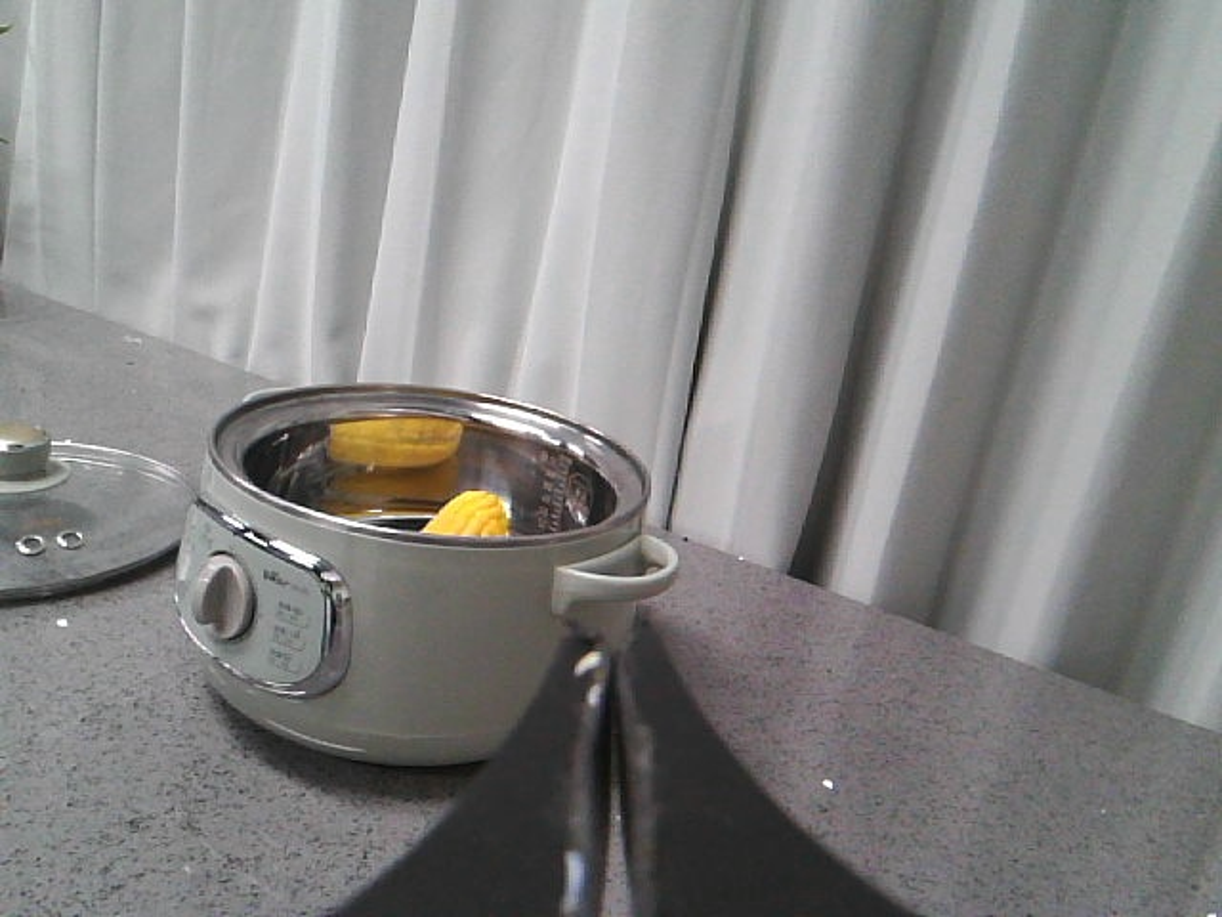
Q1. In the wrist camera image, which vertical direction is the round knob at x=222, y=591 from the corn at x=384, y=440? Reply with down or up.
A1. down

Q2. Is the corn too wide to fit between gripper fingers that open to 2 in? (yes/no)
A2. No.

